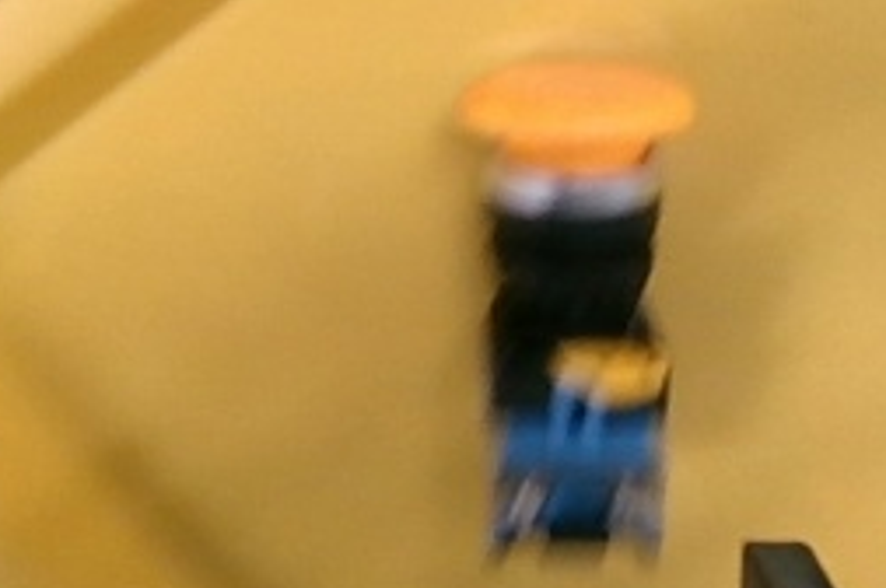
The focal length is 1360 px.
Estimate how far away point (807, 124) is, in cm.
24.2
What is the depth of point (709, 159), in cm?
24.4
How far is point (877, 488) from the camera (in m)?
0.257
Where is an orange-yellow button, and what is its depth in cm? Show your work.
Pixel: (562, 117)
Edge pixels: (460, 117), (691, 117)
Size in pixels = 691 − 460 = 231 px
Physical size ≈ 3.8 cm
Depth = focal length × physical size ÷ size in pixels = 1360 × 3.8 ÷ 231 = 22.4 cm
